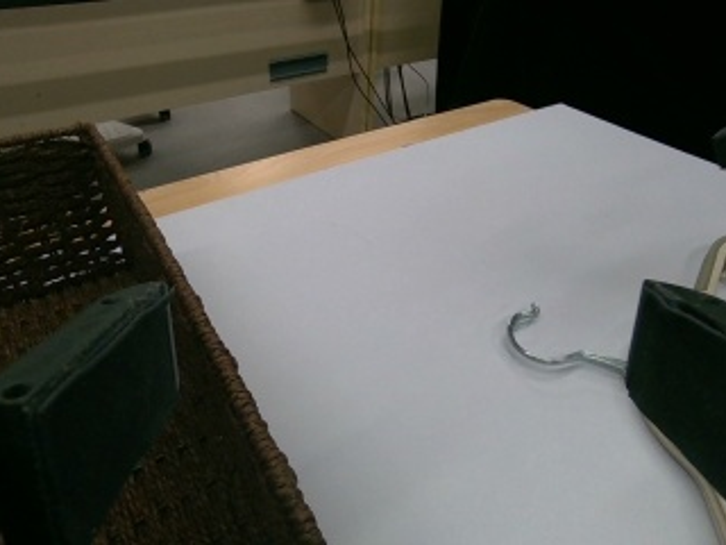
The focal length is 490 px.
What distance is there between the hooks @ (550, 364) and the basket @ (39, 228)?
[A] 36 cm
[B] 17 cm
A
the basket @ (39, 228) further from lens than the spot at pixel (525, 246)
[A] Yes
[B] No
B
Need the farther of the hooks @ (550, 364) and the spot at pixel (96, 121) from the camera.
[A] the hooks @ (550, 364)
[B] the spot at pixel (96, 121)
B
Is the spot at pixel (373, 375) in front of the spot at pixel (479, 169), as seen from the camera?
[A] No
[B] Yes
B
The spot at pixel (155, 416) and the spot at pixel (291, 48): which one is nearer to the camera?
[A] the spot at pixel (155, 416)
[B] the spot at pixel (291, 48)
A
